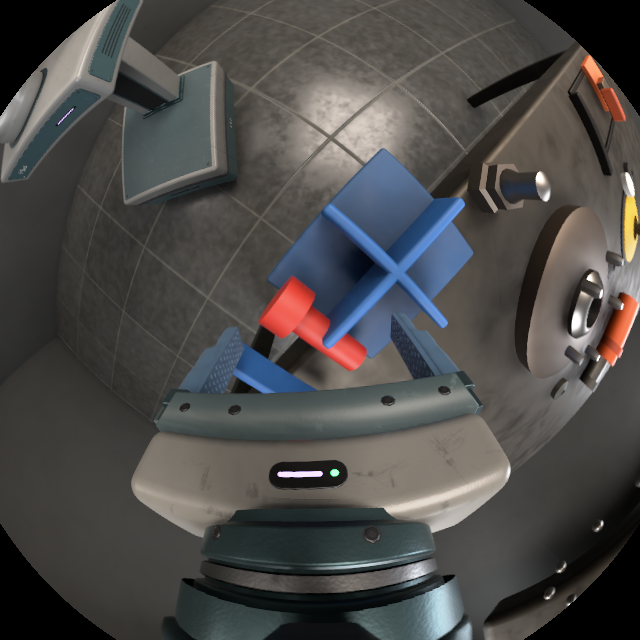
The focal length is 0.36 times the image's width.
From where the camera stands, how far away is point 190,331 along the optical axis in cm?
107.2

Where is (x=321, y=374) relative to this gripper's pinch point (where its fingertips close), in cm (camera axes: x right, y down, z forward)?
(0.5, 4.6, 6.2)

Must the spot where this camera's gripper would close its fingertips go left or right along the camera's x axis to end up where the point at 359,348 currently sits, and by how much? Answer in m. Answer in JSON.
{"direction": "right", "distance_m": 0.034}

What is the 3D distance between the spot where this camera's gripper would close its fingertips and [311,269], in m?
0.048

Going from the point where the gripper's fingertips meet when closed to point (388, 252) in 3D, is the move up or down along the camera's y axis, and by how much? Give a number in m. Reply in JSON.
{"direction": "up", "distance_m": 0.058}

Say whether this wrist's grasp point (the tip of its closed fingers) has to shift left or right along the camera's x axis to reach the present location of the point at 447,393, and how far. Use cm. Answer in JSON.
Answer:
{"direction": "right", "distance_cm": 4.6}

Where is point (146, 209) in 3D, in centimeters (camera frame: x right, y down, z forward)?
(-83.9, -53.5, 78.9)

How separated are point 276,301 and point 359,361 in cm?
7.9

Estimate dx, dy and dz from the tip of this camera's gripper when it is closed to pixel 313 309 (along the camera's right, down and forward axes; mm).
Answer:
(-1, -16, 0)

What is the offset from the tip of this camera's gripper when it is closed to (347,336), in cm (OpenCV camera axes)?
(2.4, 0.4, 0.9)

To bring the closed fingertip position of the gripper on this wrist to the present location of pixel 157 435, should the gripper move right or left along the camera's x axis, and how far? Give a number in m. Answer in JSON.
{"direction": "left", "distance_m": 0.050}

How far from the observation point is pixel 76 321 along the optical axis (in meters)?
1.018

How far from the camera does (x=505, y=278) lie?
7.27 inches

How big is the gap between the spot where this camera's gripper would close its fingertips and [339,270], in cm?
5.1

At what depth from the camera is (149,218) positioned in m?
0.810

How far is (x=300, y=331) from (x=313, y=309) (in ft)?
0.060

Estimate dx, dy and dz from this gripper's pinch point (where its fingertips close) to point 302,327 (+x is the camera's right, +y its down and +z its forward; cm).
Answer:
(-0.9, -0.4, -0.5)

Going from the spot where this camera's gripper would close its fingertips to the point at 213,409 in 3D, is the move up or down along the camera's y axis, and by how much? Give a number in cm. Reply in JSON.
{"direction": "down", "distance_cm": 2.2}

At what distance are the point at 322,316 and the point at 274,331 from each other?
1.44 inches

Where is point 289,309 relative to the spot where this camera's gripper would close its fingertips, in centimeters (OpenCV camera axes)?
(-1.6, -1.6, -2.0)
